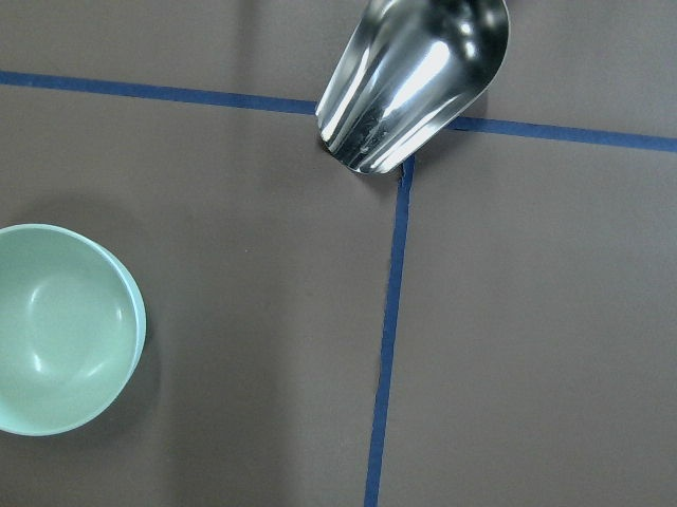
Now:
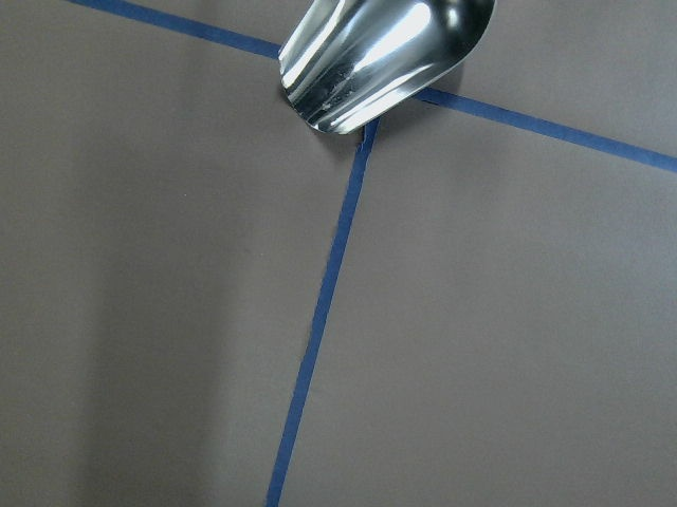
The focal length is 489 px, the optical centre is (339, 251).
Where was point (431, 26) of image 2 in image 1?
[451, 61]
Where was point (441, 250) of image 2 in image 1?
[494, 267]
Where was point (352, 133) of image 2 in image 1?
[393, 171]
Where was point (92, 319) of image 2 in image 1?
[176, 378]
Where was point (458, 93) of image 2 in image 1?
[486, 117]
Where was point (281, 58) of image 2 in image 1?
[318, 113]
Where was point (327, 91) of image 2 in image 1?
[363, 136]
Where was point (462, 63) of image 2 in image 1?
[488, 89]
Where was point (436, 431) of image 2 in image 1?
[518, 446]
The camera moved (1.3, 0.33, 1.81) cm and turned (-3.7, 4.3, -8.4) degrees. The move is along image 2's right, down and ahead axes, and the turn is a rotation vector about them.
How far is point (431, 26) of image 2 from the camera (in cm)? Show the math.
Same point in image 1: (451, 61)
Lens distortion: small
Without the rotation = (451, 61) rotated by (3.7, -4.3, 8.4) degrees = (444, 43)
Shift in y = 43 − 26 = 17 px
Pixels from centre = 43 − 251 = -208 px
Depth = (focal length × move down − pixels from centre × move ahead) / shift = (489 × 0.33 − (-208) × 1.81) / 17 = (161.37 − (-376.48)) / 17 = 537.85 / 17 = 31.6 cm
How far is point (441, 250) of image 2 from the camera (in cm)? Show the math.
Same point in image 1: (494, 267)
Lens distortion: small
Without the rotation = (494, 267) rotated by (3.7, -4.3, 8.4) degrees = (453, 255)
Shift in x = 453 − 441 = 12 px
Pixels from centre = 453 − 339 = 114 px
Depth = (focal length × move right − pixels from centre × move ahead) / shift = (489 × 1.3 − 114 × 1.81) / 12 = (635.7 − 206.34) / 12 = 429.36 / 12 = 35.8 cm
